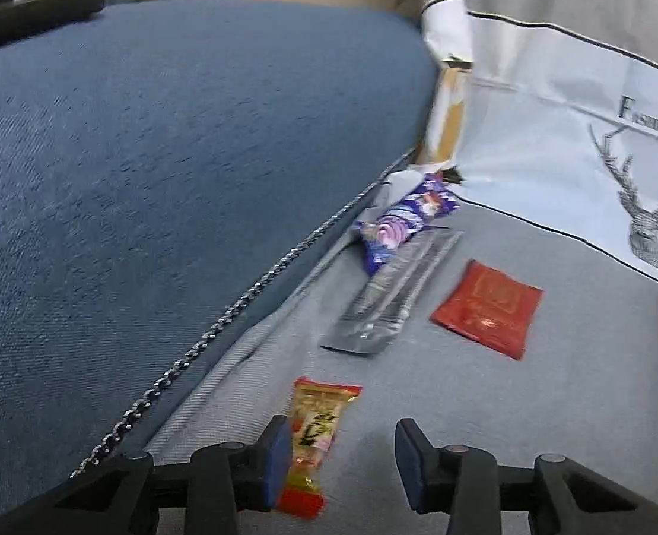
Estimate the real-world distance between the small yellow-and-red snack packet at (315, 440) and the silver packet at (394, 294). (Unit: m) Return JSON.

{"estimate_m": 0.114}

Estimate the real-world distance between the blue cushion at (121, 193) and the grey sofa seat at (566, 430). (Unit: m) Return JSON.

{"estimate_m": 0.217}

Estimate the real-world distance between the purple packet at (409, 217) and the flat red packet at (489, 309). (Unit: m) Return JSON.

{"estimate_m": 0.094}

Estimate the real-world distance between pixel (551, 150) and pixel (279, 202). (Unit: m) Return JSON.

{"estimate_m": 0.381}

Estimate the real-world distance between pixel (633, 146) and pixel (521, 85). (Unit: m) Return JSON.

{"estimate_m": 0.151}

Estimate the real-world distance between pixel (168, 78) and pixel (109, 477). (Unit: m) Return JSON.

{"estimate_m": 0.126}

